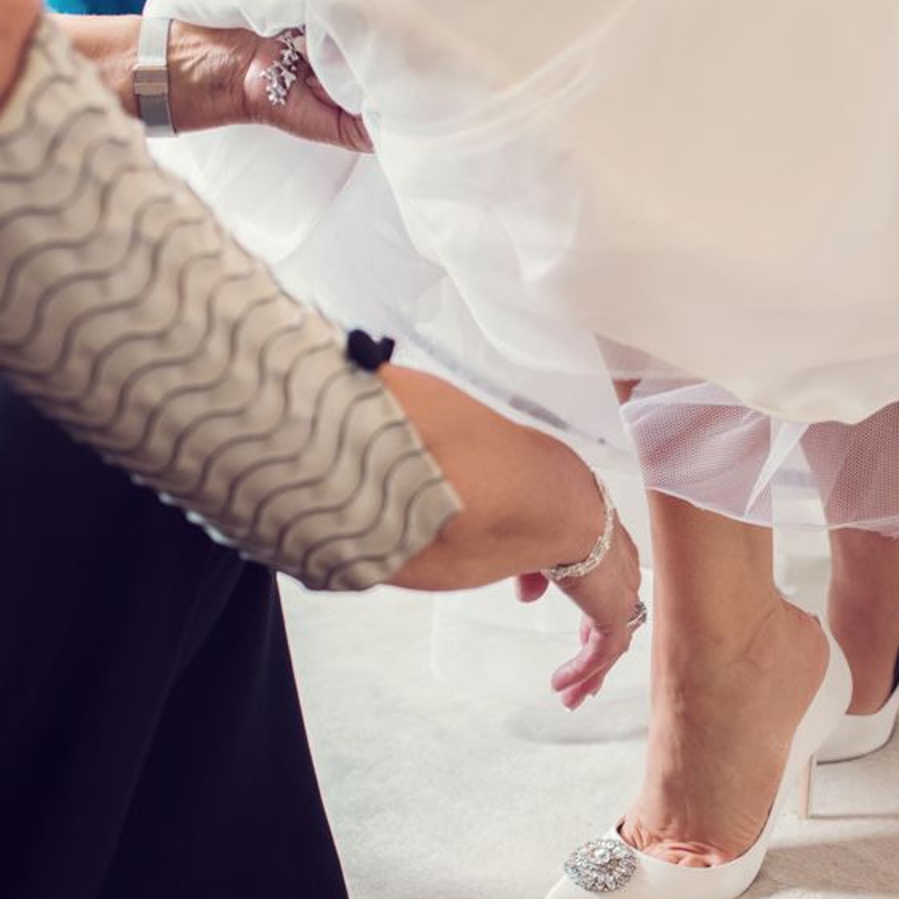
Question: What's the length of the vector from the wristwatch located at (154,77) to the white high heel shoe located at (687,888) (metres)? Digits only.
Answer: 0.5

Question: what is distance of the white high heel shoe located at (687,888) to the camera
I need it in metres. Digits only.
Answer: 1.3

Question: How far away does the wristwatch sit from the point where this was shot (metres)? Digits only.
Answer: 1.3

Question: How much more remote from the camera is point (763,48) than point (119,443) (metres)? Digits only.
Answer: 0.2

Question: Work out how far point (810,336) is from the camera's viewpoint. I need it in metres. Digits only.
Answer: 1.1

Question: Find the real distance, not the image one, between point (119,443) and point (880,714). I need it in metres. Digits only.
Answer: 0.7

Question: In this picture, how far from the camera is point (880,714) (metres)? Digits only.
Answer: 1.5

